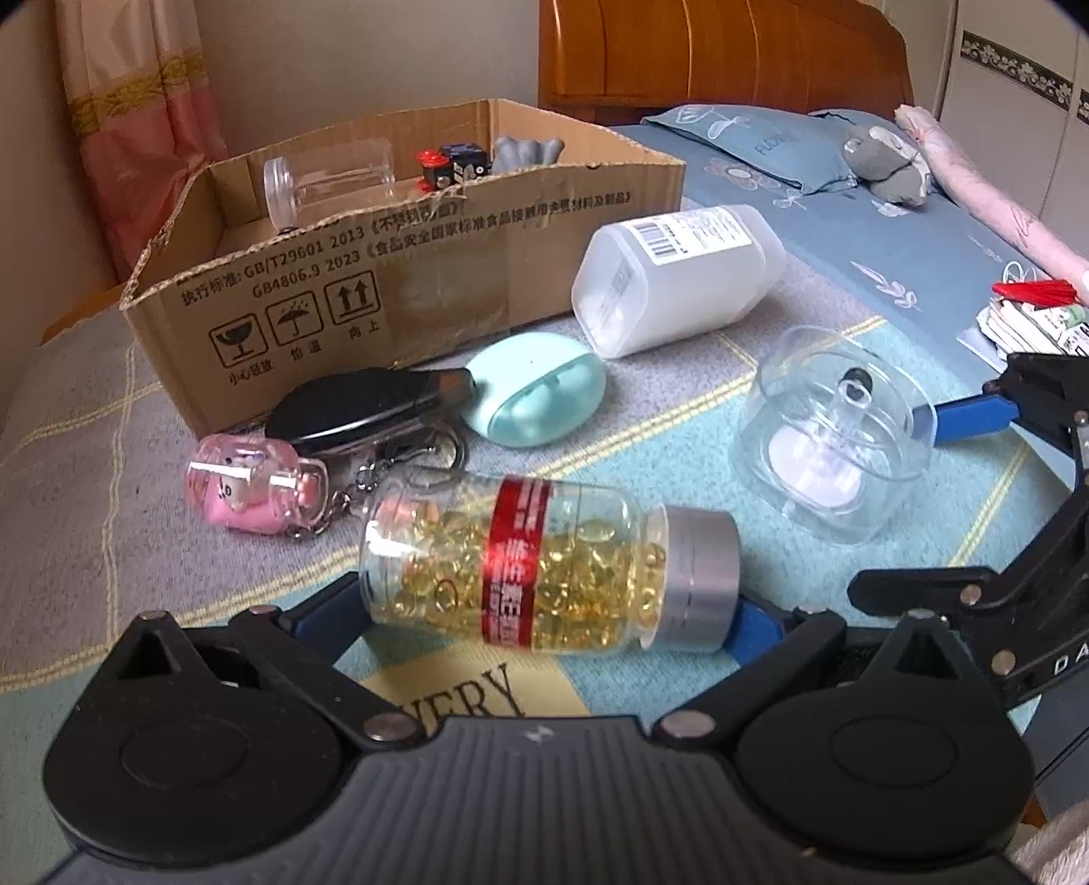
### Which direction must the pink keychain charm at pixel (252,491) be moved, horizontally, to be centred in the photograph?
right

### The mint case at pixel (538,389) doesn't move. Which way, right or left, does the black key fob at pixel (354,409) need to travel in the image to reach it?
right

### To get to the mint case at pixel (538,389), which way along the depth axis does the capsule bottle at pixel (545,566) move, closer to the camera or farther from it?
farther

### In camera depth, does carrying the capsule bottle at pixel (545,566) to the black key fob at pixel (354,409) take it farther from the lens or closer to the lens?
farther

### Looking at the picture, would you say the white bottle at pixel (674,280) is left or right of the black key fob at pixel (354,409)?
right

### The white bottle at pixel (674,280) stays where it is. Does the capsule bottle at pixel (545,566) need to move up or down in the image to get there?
up

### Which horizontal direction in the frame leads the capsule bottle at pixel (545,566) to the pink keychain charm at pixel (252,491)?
left

